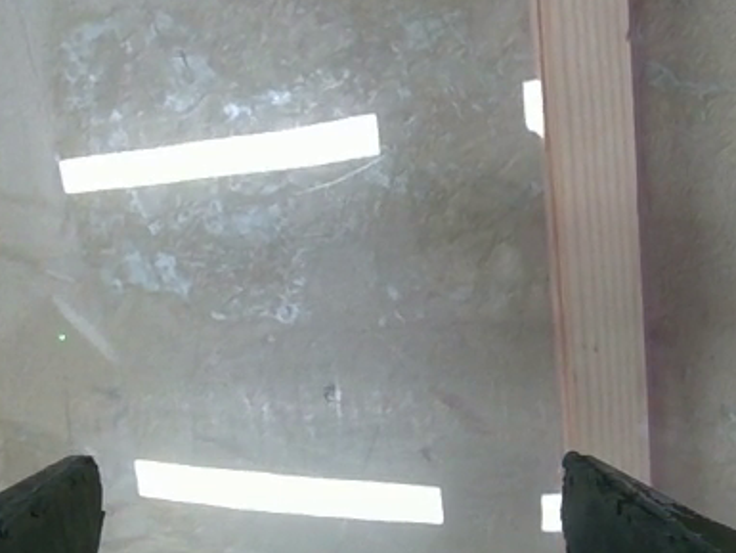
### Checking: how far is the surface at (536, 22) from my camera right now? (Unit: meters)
About 0.180 meters.

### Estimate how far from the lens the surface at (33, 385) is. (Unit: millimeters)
About 254 millimeters.

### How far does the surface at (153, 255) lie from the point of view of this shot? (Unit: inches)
About 8.9 inches.

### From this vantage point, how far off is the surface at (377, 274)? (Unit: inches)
About 8.1 inches.

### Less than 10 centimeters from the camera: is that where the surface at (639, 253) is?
Nope.

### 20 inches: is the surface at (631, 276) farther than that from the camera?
Nope.

